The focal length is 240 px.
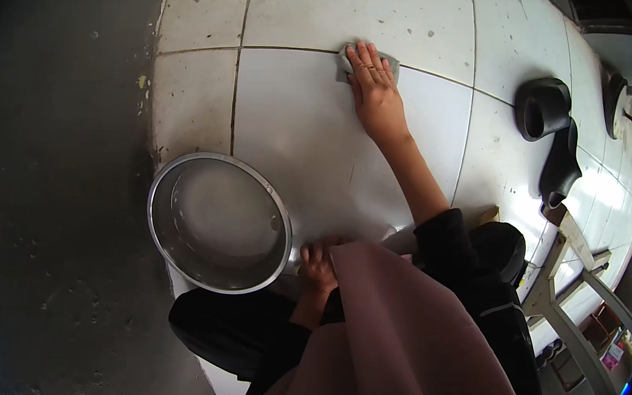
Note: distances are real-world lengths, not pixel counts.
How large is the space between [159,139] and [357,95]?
33.8 centimetres

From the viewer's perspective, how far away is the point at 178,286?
46.9 cm

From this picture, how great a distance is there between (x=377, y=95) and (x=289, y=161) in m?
0.164

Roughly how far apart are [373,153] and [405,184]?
85mm

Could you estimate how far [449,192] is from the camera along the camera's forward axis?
39.5cm

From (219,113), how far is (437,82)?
0.357 metres

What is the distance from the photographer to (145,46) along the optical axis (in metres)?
0.260

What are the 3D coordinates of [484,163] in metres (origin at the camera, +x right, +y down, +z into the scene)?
(0.323, -0.065, 0.378)

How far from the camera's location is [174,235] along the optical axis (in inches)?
13.80

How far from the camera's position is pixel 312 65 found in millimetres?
322

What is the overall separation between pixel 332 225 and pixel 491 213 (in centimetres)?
33.7

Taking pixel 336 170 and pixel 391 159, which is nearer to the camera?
pixel 391 159

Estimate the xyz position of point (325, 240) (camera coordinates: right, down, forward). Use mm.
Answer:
(16, 71, 394)

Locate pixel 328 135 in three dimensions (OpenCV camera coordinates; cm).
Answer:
(1.9, -9.4, 35.8)

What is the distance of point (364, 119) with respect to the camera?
31.9 cm

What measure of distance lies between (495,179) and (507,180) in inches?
1.63

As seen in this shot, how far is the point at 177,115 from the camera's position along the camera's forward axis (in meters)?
0.336

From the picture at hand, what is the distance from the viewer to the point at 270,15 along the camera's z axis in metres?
0.288

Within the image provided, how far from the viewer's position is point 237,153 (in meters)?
0.366
